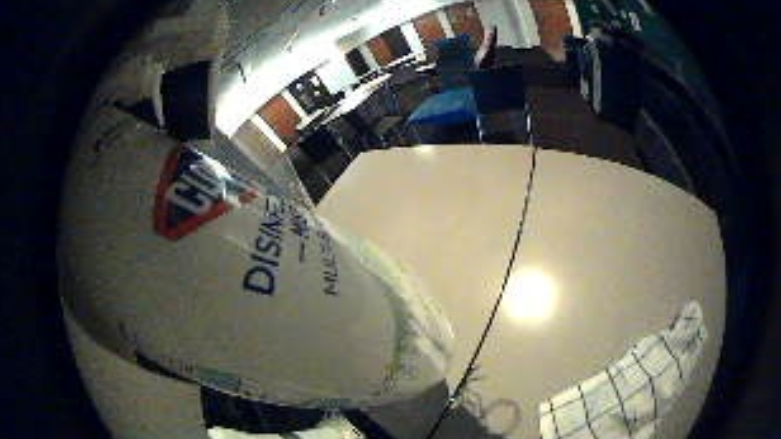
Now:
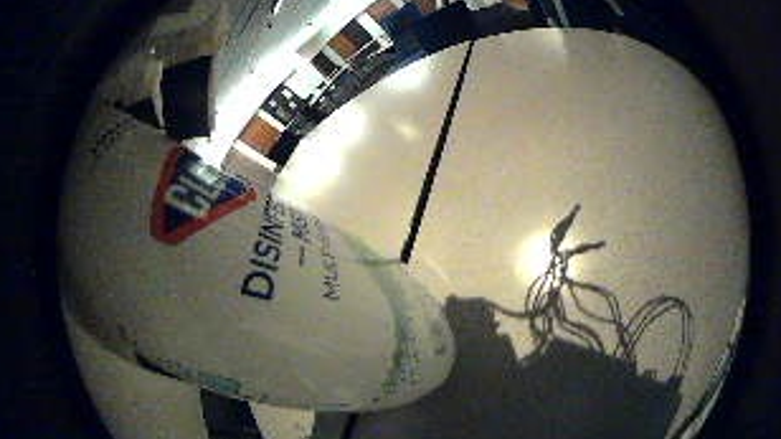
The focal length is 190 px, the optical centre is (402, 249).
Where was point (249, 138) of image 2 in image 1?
[268, 116]
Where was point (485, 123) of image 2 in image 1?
[540, 238]
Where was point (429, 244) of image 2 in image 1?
[514, 290]
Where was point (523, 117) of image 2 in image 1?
[556, 242]
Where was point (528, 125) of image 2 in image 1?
[557, 248]
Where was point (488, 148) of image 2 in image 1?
[540, 254]
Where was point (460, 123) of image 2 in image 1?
[528, 232]
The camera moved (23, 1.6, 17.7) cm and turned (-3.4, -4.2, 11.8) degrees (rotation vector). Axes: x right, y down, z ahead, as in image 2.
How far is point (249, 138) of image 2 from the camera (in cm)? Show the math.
Match in image 1: (268, 116)
Lens distortion: too large to triangulate
Estimated depth ≈ 355.8 cm
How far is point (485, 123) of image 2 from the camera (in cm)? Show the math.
Match in image 1: (540, 238)
Lens distortion: too large to triangulate
Estimated depth ≈ 15.4 cm
